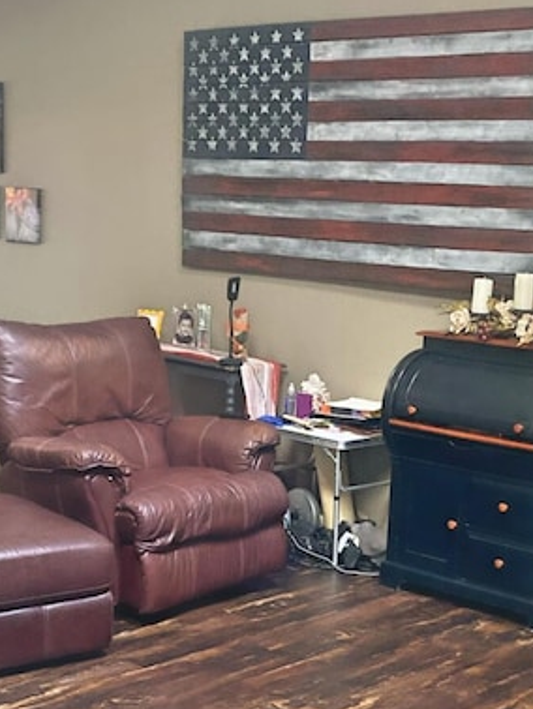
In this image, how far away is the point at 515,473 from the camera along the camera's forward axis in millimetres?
4468

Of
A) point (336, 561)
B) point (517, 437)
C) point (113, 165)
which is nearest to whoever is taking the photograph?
point (517, 437)

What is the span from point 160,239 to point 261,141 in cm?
86

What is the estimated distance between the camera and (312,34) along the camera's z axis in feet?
18.5

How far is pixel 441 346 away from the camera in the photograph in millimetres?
4825

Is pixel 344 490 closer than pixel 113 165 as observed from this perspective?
Yes

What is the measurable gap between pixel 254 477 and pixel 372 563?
76 cm

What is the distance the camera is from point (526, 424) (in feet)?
14.4

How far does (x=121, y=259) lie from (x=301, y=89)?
4.85 feet

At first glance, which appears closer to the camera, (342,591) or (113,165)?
(342,591)

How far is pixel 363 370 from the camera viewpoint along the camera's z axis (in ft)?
18.3

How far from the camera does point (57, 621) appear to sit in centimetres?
397

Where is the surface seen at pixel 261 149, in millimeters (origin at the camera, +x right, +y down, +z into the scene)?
(-14, -907, 5869)

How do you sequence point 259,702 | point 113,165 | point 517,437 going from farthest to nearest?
point 113,165, point 517,437, point 259,702

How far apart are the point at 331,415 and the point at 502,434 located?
3.38 feet

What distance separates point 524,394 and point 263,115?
6.74 feet

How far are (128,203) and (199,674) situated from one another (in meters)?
3.19

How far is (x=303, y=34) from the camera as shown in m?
5.66

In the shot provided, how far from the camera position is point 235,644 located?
13.9 ft

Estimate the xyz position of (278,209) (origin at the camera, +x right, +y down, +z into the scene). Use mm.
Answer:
(59, -640, 5825)

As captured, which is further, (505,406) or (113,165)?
(113,165)

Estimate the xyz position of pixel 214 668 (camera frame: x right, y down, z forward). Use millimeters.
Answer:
(-164, 989, 4017)

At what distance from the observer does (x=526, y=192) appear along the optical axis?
4.91m
